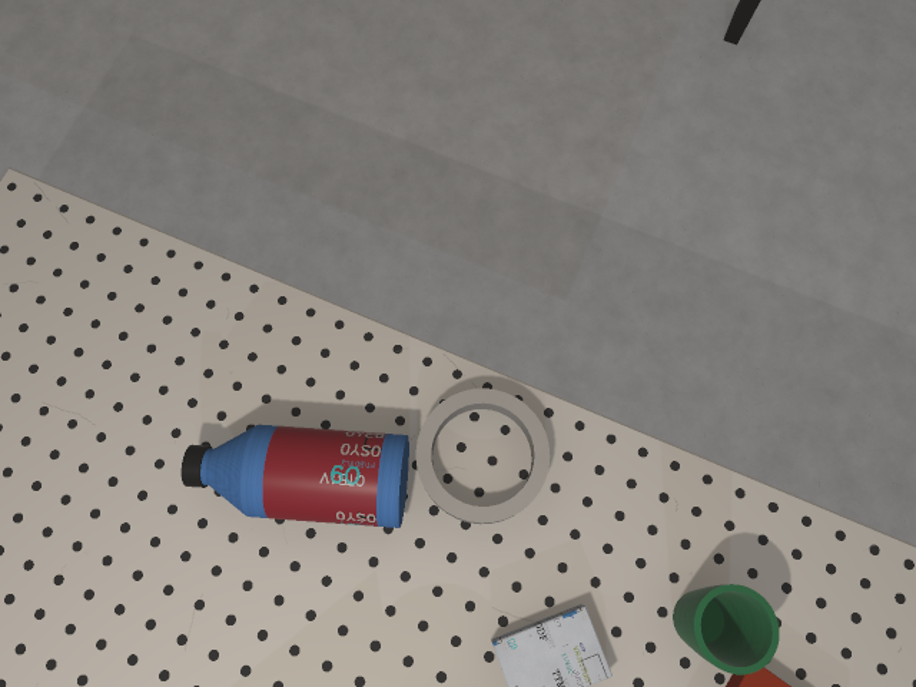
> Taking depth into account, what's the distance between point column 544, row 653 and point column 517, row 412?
about 6.6 inches
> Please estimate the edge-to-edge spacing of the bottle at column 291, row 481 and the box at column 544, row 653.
about 4.0 inches
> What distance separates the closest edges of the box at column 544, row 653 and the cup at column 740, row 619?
about 2.1 inches
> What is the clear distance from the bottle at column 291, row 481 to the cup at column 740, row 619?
about 7.9 inches
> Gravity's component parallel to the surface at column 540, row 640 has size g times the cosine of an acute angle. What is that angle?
about 90°
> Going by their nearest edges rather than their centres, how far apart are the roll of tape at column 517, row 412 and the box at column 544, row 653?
about 2.9 inches
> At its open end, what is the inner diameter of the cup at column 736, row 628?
about 1.8 inches
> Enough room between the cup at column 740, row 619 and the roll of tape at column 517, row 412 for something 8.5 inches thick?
no
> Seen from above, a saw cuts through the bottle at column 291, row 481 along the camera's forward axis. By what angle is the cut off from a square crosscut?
about 4°
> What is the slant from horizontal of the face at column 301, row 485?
about 20°
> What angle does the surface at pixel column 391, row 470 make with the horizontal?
about 7°
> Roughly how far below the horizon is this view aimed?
about 74°
